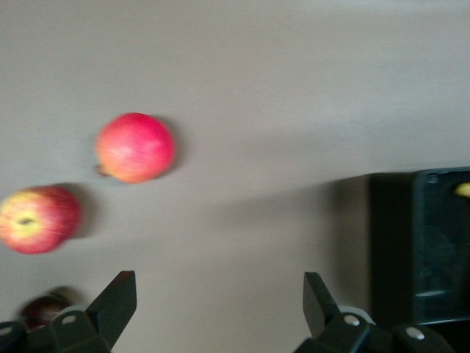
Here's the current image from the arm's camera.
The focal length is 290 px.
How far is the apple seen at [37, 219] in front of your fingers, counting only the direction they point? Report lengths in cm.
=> 12.1cm.
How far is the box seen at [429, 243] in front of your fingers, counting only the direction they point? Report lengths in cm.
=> 22.8cm.
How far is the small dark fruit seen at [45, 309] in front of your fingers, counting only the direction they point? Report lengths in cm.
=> 13.7cm.
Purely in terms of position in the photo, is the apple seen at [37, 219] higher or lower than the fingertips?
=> Higher.
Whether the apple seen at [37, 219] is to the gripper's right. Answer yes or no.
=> No.
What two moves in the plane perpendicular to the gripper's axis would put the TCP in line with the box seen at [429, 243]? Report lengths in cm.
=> Right by 27.9cm and down by 4.7cm.
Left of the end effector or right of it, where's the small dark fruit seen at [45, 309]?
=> Left.
